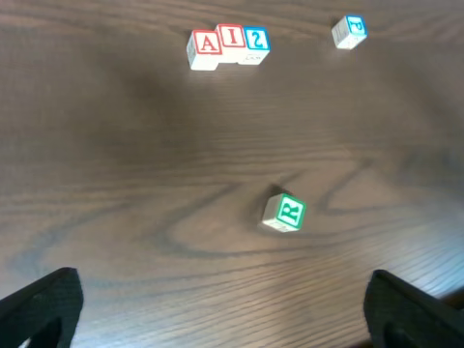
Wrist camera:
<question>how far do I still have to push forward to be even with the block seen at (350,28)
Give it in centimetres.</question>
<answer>About 38.0 cm along the axis.</answer>
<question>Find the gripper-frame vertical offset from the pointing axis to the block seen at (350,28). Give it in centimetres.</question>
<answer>Shift 6.5 cm up.</answer>
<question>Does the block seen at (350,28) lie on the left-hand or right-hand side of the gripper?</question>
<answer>Right, no doubt.</answer>
